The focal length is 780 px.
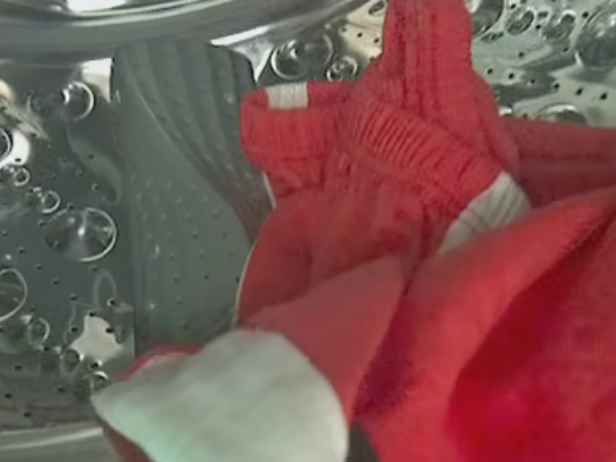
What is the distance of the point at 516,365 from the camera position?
0.372ft

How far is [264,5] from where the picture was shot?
34.4cm

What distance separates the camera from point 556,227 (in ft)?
0.42

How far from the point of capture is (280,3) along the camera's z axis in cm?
34.4

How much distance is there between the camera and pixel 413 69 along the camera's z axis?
0.681 ft
